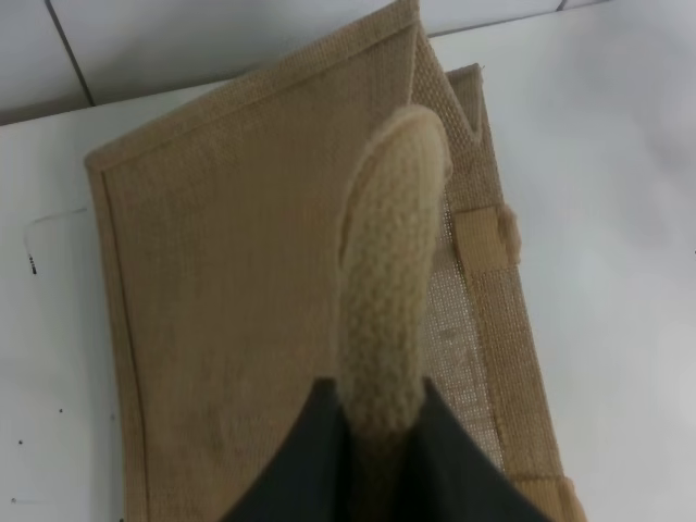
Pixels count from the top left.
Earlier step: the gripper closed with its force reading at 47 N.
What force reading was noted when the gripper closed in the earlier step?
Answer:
The force reading was 47 N.
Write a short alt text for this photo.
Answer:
A dark gripper holds a blurry beige and brown object above brown woven fabric on a white surface.
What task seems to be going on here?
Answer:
Handling an object over a cloth bag
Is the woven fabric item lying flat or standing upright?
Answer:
Lying mostly flat
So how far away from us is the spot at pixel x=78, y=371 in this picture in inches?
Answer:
18.1in
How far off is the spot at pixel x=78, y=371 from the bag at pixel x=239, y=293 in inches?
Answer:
5.4in
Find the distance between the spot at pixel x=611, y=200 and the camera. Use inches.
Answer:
20.5in
